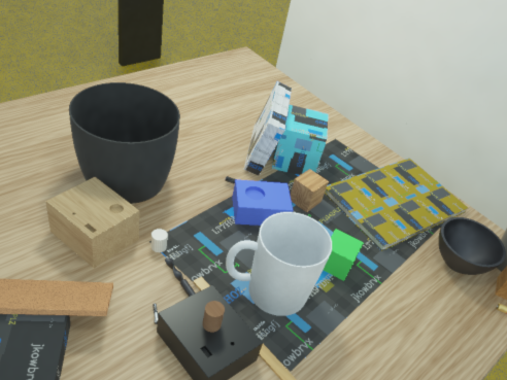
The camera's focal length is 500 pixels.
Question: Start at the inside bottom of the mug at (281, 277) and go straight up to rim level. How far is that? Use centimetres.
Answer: 10.4 cm

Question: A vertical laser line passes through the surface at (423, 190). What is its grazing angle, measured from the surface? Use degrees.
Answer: 90°

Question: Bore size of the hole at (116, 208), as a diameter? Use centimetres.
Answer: 1.7 cm

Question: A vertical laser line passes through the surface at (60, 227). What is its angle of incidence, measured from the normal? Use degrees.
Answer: 90°

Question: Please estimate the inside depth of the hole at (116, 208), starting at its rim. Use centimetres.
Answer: 0.6 cm

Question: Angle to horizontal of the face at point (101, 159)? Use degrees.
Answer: 87°

